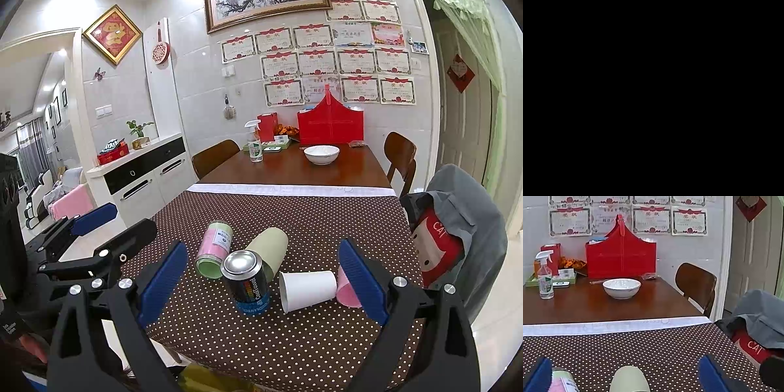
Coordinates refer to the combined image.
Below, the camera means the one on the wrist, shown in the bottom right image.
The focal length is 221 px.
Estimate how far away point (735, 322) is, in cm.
77.4
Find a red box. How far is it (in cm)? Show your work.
Location: (620, 254)
Edges: (585, 249), (656, 245)
Apparent span = √((656 − 585)² + (249 − 245)²) = 71 px
Physical span ≈ 40.8 cm
Depth = focal length × physical span ÷ apparent span = 221 × 40.8 ÷ 71 = 127.0 cm
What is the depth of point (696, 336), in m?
0.632
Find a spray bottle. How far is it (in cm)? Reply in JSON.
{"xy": [545, 279], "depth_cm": 92.8}
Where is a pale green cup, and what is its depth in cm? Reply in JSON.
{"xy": [627, 383], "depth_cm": 35.6}
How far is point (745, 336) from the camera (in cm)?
76.6
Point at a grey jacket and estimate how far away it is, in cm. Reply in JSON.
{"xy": [775, 322], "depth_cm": 66.2}
